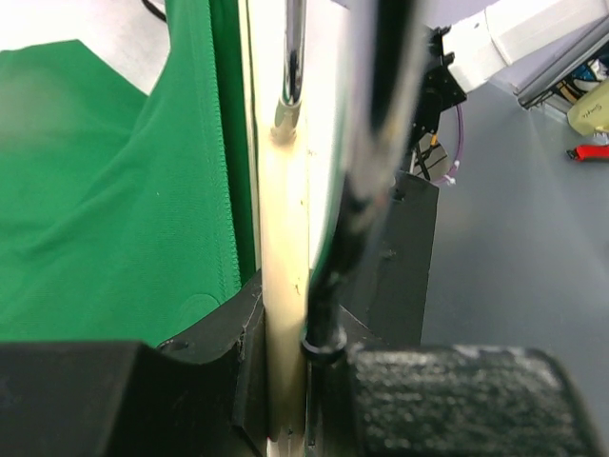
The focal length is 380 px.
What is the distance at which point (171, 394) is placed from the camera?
0.146 ft

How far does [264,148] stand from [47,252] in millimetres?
319

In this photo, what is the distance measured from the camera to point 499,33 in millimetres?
366

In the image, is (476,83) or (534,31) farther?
(476,83)

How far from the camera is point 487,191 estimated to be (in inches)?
22.72

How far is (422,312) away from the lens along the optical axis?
44.8 centimetres

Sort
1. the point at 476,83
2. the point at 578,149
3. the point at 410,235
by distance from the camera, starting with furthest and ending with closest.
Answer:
1. the point at 578,149
2. the point at 410,235
3. the point at 476,83

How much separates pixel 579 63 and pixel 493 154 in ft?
0.749

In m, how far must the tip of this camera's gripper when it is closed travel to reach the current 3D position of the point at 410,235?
0.370

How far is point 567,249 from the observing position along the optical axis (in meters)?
0.586

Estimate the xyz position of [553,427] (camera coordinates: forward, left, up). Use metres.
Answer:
(0.029, -0.020, -0.015)

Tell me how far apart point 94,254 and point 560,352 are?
578 mm

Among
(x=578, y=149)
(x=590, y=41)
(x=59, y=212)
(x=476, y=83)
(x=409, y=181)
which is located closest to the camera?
(x=59, y=212)

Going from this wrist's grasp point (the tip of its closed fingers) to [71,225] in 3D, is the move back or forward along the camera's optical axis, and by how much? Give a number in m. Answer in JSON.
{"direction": "forward", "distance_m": 0.193}

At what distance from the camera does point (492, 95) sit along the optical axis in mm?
689

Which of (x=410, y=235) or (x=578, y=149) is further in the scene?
(x=578, y=149)

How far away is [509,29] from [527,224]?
0.323 metres

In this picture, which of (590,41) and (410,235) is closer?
(410,235)

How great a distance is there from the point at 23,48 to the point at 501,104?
2.412 ft

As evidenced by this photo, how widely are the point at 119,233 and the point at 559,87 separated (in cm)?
76.4

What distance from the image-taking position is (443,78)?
0.408m

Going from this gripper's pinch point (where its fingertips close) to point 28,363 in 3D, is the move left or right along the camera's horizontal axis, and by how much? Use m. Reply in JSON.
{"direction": "left", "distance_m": 0.019}

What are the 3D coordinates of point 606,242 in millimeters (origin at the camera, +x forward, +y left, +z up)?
(629, -517, -16)

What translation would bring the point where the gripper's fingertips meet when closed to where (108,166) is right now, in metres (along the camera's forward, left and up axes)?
(0.207, 0.180, 0.081)

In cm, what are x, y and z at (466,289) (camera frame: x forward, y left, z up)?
(48.5, -21.4, -7.4)

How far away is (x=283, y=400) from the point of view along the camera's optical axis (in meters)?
0.097

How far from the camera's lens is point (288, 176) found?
9.8 cm
